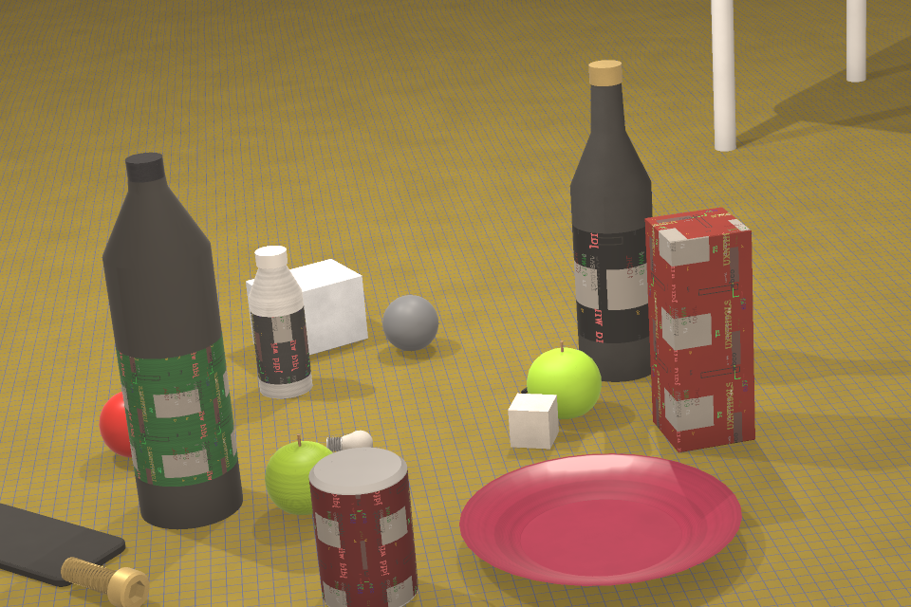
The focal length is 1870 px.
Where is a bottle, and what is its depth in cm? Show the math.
Location: (171, 356)
Endpoints: (142, 153), (196, 527)
Size in the image = √((196 − 142)² + (527 − 153)²) = 378 px
Actual size ≈ 31.7 cm
Depth = focal length × actual size ÷ size in the image = 1870 × 31.7 ÷ 378 = 156.8 cm
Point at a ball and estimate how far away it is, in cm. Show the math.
Location: (410, 322)
Endpoints: (382, 322), (437, 322)
Size in the image = 437 − 382 = 55 px
Actual size ≈ 5.5 cm
Depth = focal length × actual size ÷ size in the image = 1870 × 5.5 ÷ 55 = 187.0 cm
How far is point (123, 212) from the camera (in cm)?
149.5
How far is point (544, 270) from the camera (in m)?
2.083
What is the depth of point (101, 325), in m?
2.024
